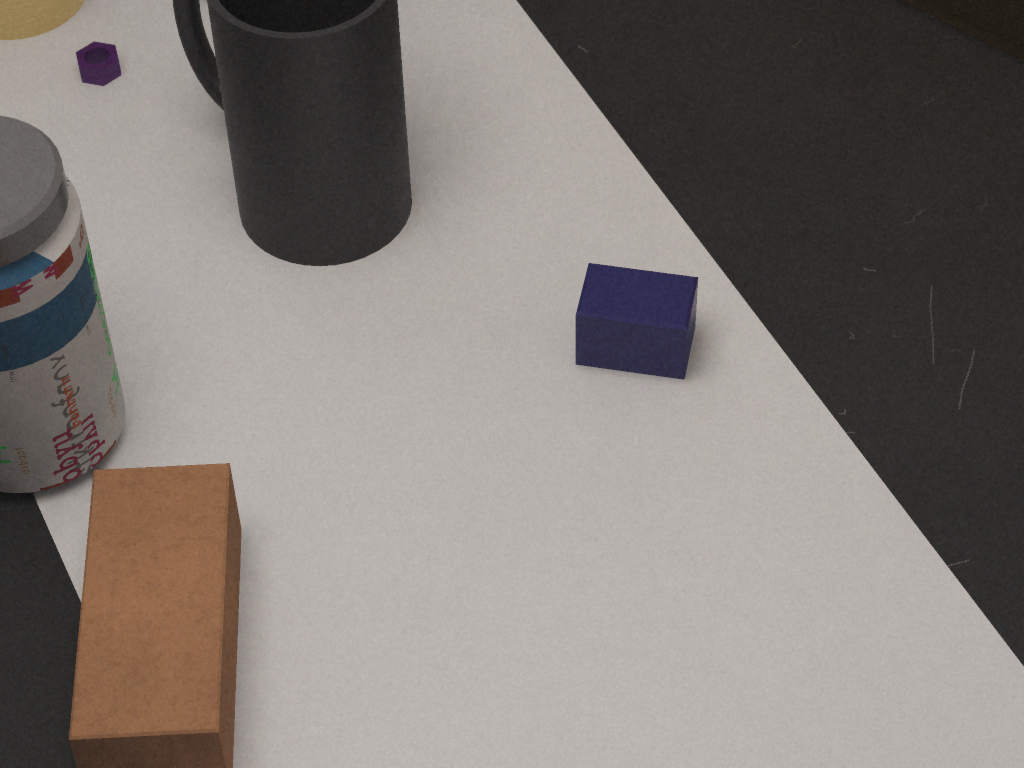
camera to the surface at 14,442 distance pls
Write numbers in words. Seventy-five centimetres
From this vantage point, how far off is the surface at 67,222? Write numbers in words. Seventy-two centimetres
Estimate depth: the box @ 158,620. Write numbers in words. Seventy centimetres
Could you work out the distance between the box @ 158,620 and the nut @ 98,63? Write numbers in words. Thirty-one centimetres
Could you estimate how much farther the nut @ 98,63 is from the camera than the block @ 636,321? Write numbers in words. Thirteen centimetres
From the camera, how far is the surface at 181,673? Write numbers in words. Sixty-nine centimetres
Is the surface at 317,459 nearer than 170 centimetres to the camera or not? Yes
